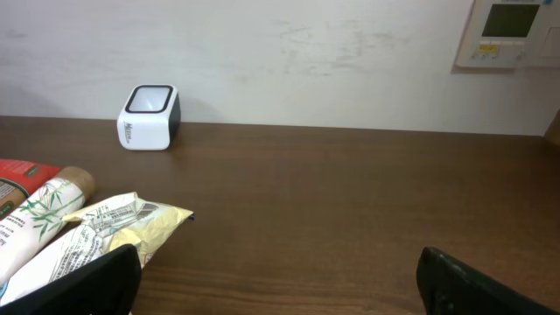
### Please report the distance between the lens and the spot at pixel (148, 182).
Along the camera's viewing axis, the spot at pixel (148, 182) is 43.4 centimetres out.

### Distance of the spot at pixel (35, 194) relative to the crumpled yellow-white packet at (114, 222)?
Taking depth into account, the crumpled yellow-white packet at (114, 222) and the spot at pixel (35, 194) are 13.4 centimetres apart.

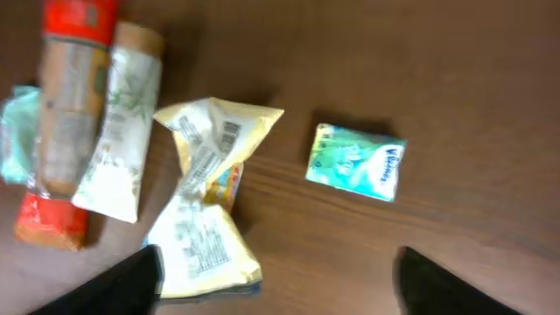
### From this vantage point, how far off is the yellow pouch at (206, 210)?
The yellow pouch at (206, 210) has a depth from the camera of 22.5 centimetres.

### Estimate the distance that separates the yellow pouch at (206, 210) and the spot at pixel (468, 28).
The distance of the yellow pouch at (206, 210) from the spot at pixel (468, 28) is about 27.3 centimetres.

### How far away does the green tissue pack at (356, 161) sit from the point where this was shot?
The range from the camera to the green tissue pack at (356, 161) is 23.5 centimetres.

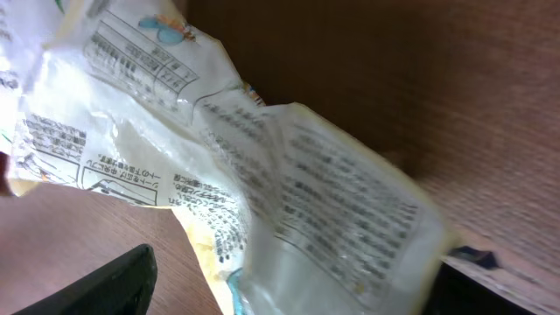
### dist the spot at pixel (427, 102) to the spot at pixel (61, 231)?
The direct distance between the spot at pixel (427, 102) and the spot at pixel (61, 231) works out to 26.0 centimetres.

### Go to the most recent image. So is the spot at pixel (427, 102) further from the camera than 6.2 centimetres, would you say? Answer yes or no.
Yes.

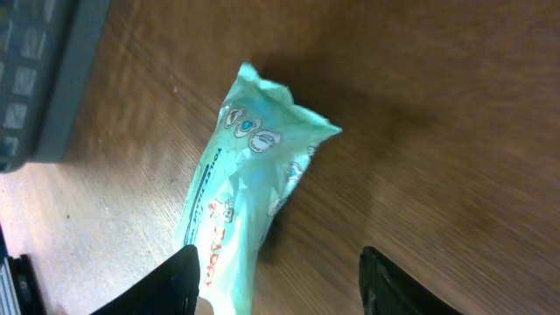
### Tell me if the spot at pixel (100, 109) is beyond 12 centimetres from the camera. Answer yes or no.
Yes.

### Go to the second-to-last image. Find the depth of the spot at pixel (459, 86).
The camera's distance to the spot at pixel (459, 86) comes out to 11.4 centimetres.

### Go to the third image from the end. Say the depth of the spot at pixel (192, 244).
The camera is separated from the spot at pixel (192, 244) by 22.4 centimetres.

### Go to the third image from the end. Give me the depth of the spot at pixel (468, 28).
The estimated depth of the spot at pixel (468, 28) from the camera is 24.6 centimetres.

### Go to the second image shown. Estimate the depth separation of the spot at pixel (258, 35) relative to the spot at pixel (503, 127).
With the spot at pixel (503, 127) set to zero depth, the spot at pixel (258, 35) sits at 6.7 centimetres.

